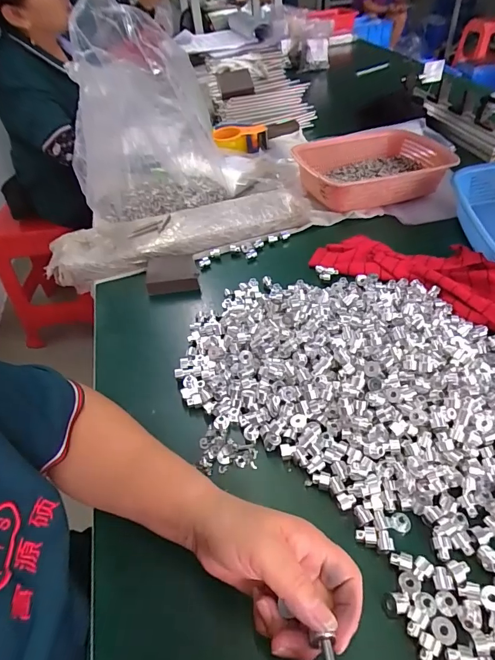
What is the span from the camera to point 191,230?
0.662m

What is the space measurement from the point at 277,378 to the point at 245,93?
0.921 metres

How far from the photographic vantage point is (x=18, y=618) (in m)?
0.243

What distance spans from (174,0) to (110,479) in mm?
1487

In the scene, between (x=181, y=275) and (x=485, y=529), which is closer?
(x=485, y=529)

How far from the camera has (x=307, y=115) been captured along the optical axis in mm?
1060

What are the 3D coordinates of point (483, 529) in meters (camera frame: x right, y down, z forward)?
(0.209, 0.176, 0.343)

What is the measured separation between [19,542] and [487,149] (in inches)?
41.10

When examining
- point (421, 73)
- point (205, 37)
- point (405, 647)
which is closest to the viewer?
point (405, 647)

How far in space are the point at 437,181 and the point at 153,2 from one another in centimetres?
82.0

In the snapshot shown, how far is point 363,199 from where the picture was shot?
72.6cm

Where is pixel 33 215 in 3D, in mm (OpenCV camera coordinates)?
(-644, -346, 1211)

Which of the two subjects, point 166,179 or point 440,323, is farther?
point 166,179

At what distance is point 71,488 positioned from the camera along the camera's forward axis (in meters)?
0.358

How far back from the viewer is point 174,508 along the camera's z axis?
1.024ft

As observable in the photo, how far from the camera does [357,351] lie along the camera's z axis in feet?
1.488

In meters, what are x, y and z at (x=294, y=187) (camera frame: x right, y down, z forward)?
(0.095, -0.284, 0.782)

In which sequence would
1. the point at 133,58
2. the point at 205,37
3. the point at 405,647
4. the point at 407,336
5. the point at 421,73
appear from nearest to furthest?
the point at 405,647 < the point at 407,336 < the point at 133,58 < the point at 421,73 < the point at 205,37

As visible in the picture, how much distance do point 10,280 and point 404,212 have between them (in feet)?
4.175

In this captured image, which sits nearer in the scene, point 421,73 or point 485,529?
point 485,529

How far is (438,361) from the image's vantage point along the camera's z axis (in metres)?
0.435

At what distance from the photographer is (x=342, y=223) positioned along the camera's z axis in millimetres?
732

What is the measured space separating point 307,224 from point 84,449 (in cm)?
53.7
